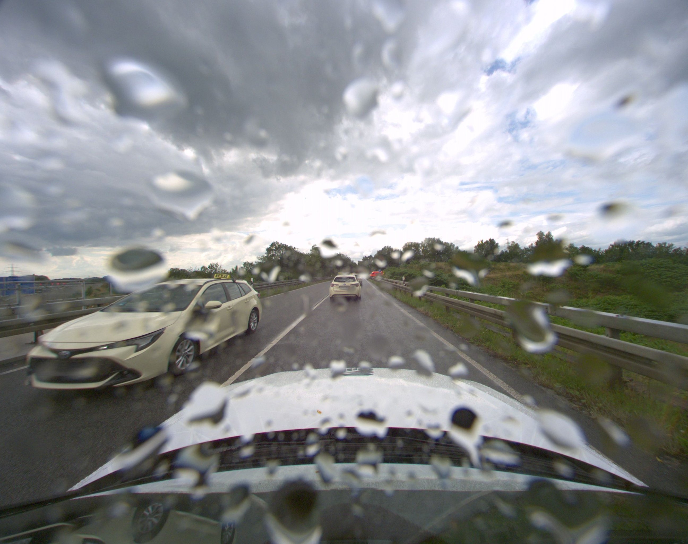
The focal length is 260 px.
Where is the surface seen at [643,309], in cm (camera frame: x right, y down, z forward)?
(5217, 690, 4567)

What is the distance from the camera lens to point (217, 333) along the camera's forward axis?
4942 mm

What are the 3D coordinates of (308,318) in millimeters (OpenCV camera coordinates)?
(-1370, 1608, 8650)

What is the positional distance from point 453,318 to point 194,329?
6.53 meters

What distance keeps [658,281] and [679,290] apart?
3933 mm

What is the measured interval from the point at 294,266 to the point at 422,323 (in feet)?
229

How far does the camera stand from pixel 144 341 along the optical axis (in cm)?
419

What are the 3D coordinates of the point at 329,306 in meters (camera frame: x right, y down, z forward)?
(-0.87, 1.63, 11.70)

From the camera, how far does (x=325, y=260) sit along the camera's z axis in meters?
73.6

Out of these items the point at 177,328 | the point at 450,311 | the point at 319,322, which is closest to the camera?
the point at 177,328

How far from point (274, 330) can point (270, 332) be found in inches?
5.5

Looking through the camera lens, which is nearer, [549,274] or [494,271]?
[549,274]

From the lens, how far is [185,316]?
14.7 ft

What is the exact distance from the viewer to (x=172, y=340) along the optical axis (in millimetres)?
4274

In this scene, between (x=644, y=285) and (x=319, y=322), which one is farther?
(x=644, y=285)

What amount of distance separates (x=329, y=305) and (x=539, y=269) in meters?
74.1

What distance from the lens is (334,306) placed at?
11736mm

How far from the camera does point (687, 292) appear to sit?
179 feet

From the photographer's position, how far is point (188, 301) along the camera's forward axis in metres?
4.64

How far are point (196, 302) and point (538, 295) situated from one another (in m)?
69.4

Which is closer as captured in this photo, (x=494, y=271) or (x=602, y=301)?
(x=602, y=301)

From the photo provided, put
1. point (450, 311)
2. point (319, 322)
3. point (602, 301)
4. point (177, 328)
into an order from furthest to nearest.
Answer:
1. point (602, 301)
2. point (450, 311)
3. point (319, 322)
4. point (177, 328)

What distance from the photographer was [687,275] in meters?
56.2
